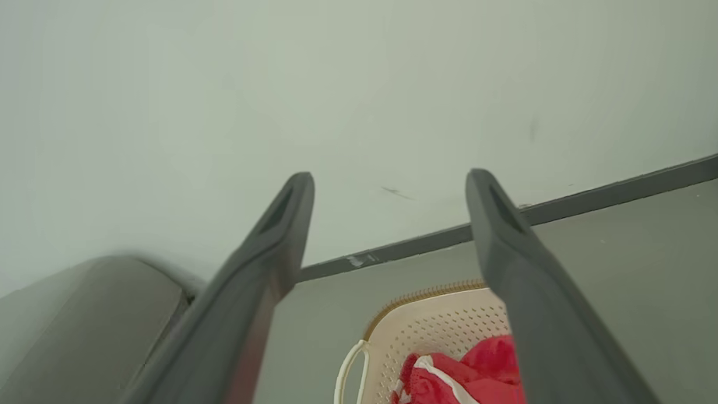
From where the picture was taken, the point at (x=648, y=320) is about 19.0 in away.
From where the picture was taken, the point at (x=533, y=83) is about 18.8 in away.
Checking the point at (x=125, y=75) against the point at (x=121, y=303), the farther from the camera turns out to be the point at (x=121, y=303).
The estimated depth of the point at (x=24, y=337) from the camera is 33.5 in.
